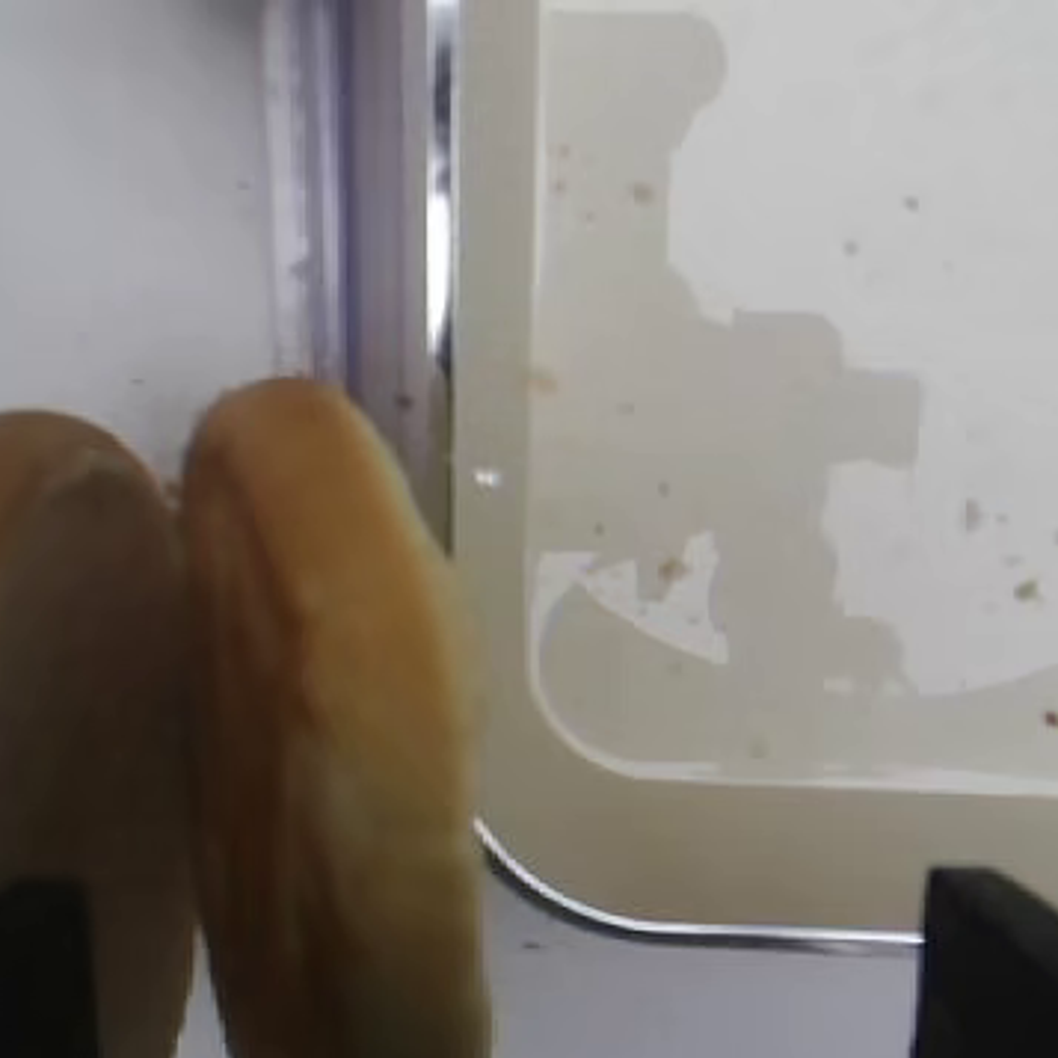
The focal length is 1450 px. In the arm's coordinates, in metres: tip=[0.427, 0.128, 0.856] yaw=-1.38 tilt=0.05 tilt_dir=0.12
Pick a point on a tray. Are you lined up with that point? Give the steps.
Tray: at (970, 564)
Where the gripper would land: (507, 978)
Gap right in the image: about 0.062 m
Gap up in the image: about 0.015 m
Image right, in the arm's axes = (cos(yaw), sin(yaw)) = (cos(-1.38), sin(-1.38)) = (0.190, -0.982)
Image up, in the arm's axes = (-sin(yaw), cos(yaw)) = (0.982, 0.190)
Move = gap right * image right + gap up * image up = 0.062 * (0.190, -0.982) + 0.015 * (0.982, 0.190) = (0.027, -0.058) m
New position = tip + move = (0.427, 0.128) + (0.027, -0.058) = (0.454, 0.070) m
Length of the move = sqrt(0.027^2 + (-0.058)^2) = 0.064 m
Lined up (within 0.02 m)? 0.064 >= 0.02, so no
